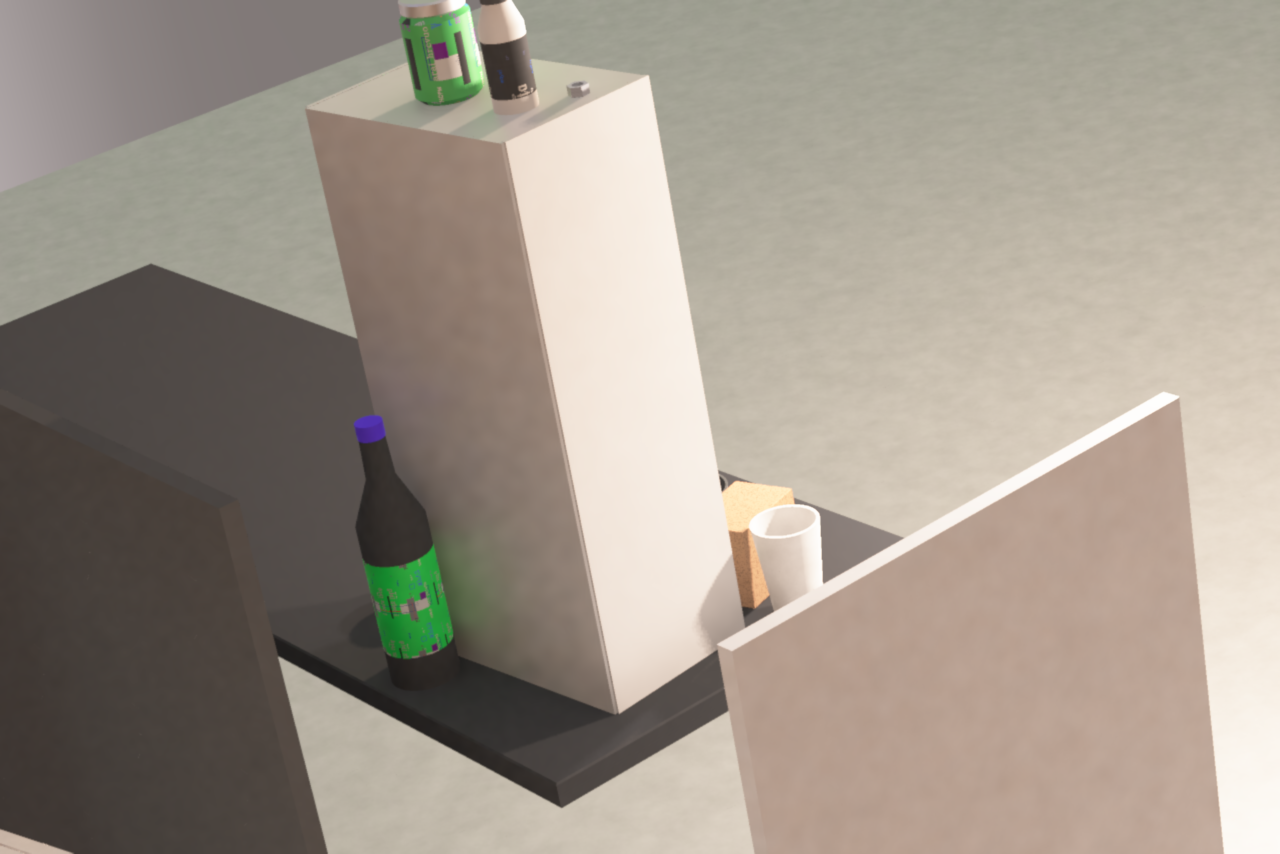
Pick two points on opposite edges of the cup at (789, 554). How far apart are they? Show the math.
Actual size ≈ 6.6 cm
Opposite edges: (760, 563), (820, 546)
Size in pixels = √((820 - 760)² + (563 - 546)²) = 62 px
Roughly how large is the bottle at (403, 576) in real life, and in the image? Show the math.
Actual size ≈ 30.8 cm
Opposite edges: (366, 416), (429, 688)
Size in pixels = √((429 - 366)² + (688 - 416)²) = 279 px
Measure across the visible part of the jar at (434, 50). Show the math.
Actual size ≈ 6.9 cm
Opposite edges: (406, 56), (475, 42)
Size in pixels = √((475 - 406)² + (56 - 42)²) = 70 px
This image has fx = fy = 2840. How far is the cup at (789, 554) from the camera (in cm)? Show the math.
Distance = focal length · actual size / size in pixels = 2840 · 6.6 / 62 = 302.3 cm
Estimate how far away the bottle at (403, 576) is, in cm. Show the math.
Distance = focal length · actual size / size in pixels = 2840 · 30.8 / 279 = 313.5 cm
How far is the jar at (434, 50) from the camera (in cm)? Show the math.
Distance = focal length · actual size / size in pixels = 2840 · 6.9 / 70 = 279.9 cm
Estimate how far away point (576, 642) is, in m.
2.901
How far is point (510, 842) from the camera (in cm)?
415.9
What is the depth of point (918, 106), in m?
6.832
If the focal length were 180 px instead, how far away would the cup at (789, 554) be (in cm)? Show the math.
Distance = focal length · actual size / size in pixels = 180 · 6.6 / 62 = 19.2 cm
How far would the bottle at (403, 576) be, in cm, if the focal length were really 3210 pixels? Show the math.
Distance = focal length · actual size / size in pixels = 3210 · 30.8 / 279 = 354.4 cm
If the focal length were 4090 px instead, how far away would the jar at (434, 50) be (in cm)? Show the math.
Distance = focal length · actual size / size in pixels = 4090 · 6.9 / 70 = 403.2 cm
